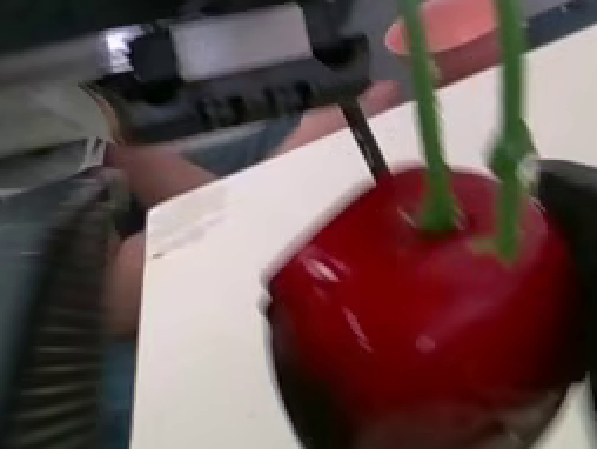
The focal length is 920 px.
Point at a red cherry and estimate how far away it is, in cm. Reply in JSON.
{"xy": [426, 363], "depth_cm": 7.8}
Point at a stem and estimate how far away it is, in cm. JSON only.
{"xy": [438, 212], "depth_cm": 8.3}
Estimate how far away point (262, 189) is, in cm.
63.9
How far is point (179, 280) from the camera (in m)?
0.579
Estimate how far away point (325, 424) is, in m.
0.084
